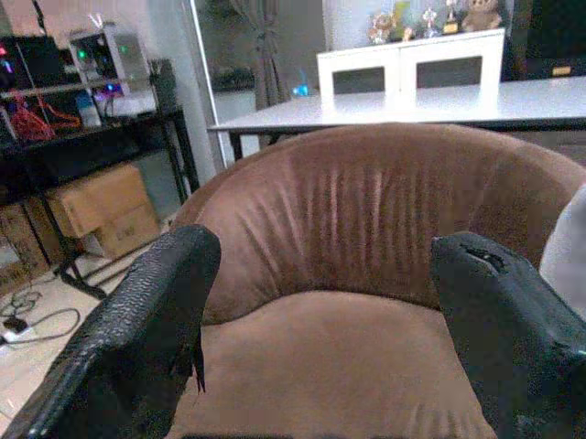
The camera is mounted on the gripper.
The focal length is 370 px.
Kindly provide the distance between the spot at <343, 239> and the spot at <381, 391>. I need it in millimeters.
346 mm.

Depth estimate for the spot at <381, 391>, please. I need it in millimeters.
584 mm.

Say the depth of the spot at <253, 413>. I need it in millimeters.
580 mm.

